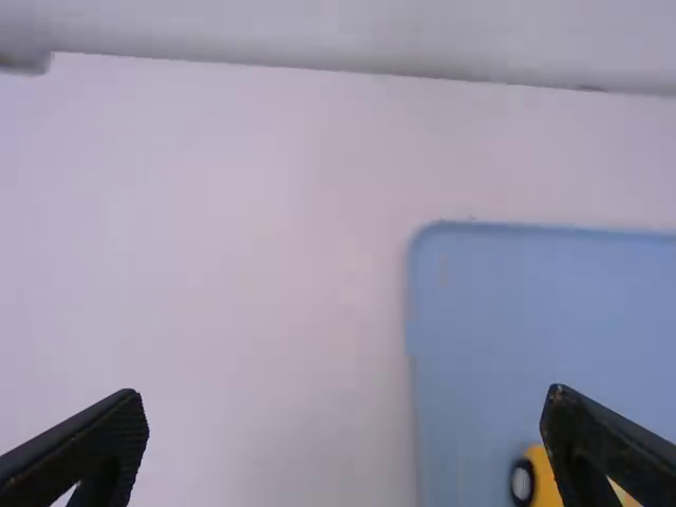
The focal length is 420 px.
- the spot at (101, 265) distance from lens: 0.296 meters
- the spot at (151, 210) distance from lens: 0.319 meters
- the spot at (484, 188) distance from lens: 0.363 meters
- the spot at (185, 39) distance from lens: 0.396 meters
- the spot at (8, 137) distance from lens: 0.332 meters
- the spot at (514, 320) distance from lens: 0.308 meters
